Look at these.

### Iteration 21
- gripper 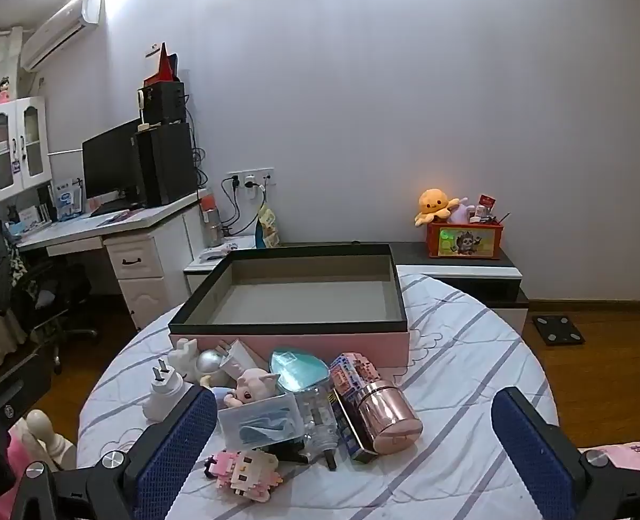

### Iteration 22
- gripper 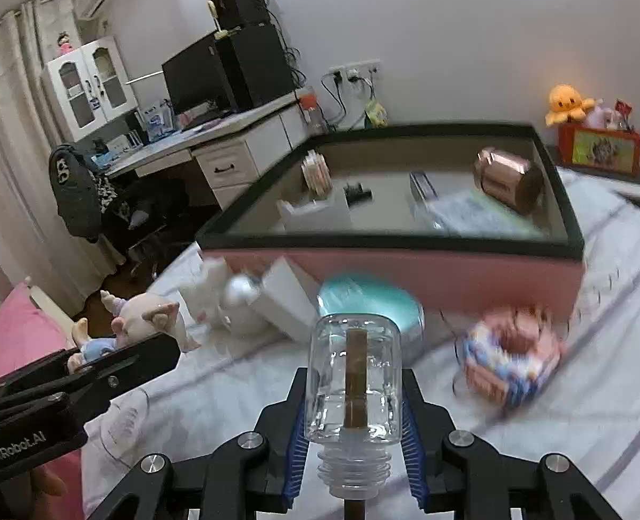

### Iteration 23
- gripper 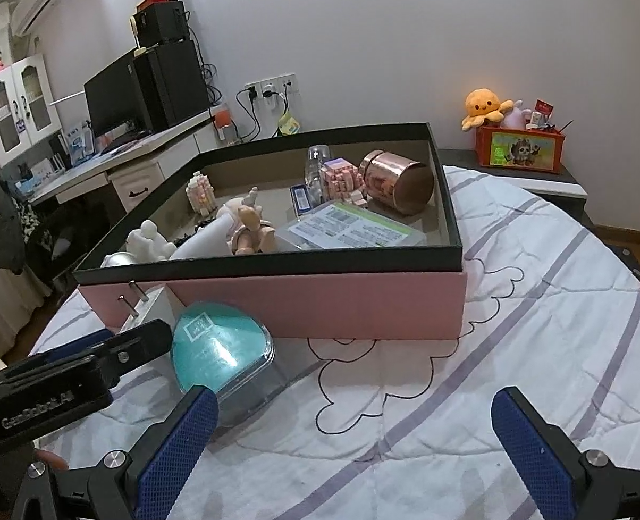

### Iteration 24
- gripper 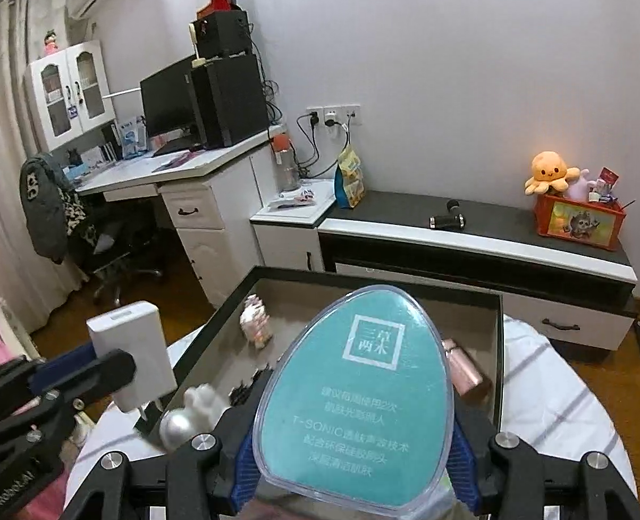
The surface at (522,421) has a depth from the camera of 21.8 centimeters.
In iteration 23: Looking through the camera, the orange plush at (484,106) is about 97.0 centimeters away.
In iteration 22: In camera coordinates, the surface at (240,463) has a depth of 6.6 centimeters.
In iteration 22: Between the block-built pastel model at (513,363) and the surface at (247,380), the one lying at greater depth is the surface at (247,380).
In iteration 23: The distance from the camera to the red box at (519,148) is 98.1 centimeters.
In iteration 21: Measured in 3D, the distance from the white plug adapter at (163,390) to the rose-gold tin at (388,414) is 21.3 centimeters.
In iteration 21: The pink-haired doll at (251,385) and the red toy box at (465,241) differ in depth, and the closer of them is the pink-haired doll.
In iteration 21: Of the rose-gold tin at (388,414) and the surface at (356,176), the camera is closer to the rose-gold tin at (388,414).
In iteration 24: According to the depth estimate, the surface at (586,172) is 81.9 centimeters from the camera.
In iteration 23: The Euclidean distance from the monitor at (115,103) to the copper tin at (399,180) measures 177.4 centimeters.
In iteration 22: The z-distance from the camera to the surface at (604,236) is 19.7 centimeters.
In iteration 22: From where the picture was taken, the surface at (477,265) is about 16.5 centimeters away.
